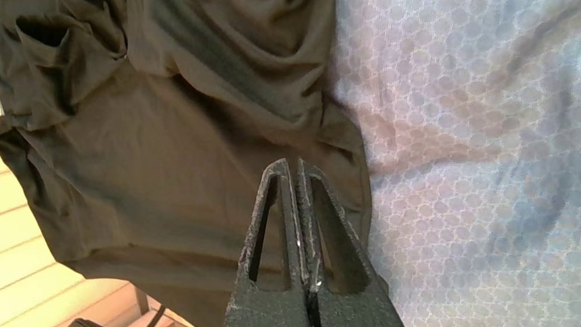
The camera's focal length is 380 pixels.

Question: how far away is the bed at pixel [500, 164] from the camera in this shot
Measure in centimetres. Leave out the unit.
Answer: 16.8

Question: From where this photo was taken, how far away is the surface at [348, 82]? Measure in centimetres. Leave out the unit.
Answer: 19.7

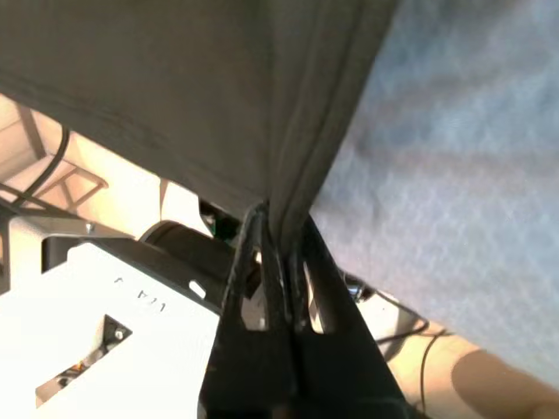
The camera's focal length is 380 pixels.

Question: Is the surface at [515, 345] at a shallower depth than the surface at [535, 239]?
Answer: No

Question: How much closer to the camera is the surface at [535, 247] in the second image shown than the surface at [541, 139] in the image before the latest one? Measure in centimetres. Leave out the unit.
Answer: 5.4

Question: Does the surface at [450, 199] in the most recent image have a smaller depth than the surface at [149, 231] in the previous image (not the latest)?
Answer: Yes

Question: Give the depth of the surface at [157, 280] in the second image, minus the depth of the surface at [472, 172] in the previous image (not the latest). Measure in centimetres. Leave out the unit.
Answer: 16.8

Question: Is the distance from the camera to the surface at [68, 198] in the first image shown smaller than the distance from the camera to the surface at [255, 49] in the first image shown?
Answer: No

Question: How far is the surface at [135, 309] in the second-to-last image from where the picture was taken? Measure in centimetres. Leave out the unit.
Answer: 154.4

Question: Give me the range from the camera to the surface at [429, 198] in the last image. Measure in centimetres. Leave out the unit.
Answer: 11.1

